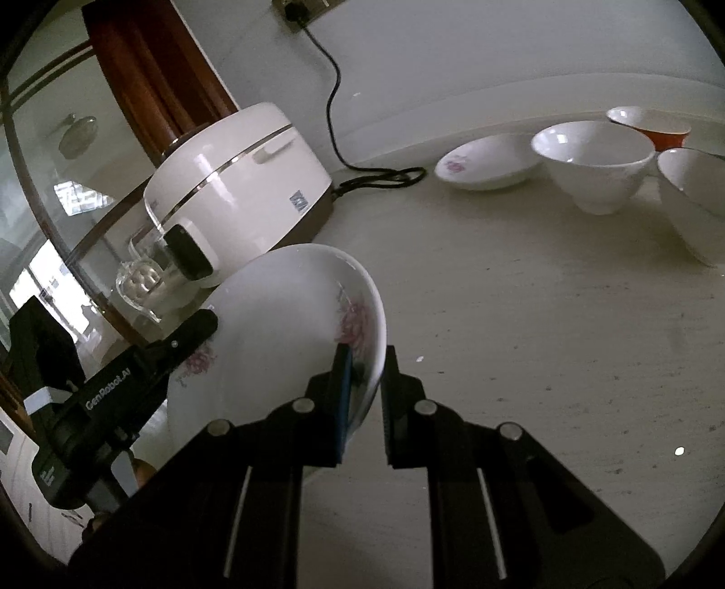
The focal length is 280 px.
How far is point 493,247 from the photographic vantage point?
0.679ft

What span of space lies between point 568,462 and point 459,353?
0.302 ft

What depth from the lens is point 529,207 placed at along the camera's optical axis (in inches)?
8.64

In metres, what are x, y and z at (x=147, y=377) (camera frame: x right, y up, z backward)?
(-0.107, -0.045, -0.100)

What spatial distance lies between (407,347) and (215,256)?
25.1cm

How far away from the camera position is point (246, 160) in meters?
0.29

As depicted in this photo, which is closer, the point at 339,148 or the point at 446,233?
the point at 446,233

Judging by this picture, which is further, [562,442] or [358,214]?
[358,214]

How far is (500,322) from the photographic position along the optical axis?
0.514 ft

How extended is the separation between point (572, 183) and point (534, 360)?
128mm

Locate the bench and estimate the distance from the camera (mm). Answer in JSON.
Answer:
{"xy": [521, 340], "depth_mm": 140}

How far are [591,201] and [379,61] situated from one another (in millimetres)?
341

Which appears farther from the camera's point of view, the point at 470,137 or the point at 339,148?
the point at 339,148

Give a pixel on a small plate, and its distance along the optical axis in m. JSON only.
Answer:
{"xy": [485, 163], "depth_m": 0.318}

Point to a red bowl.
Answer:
[648, 125]

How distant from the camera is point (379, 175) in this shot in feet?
1.44

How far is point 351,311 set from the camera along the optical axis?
151 mm

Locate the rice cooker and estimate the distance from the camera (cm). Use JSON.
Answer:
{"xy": [236, 181], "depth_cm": 28.2}

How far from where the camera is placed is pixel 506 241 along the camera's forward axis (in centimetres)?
20.4

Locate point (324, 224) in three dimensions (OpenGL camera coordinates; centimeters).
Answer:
(-6.5, 9.3, -42.0)

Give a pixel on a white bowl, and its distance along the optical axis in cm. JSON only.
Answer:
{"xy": [594, 168], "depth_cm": 12.2}

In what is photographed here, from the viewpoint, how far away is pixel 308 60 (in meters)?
0.34
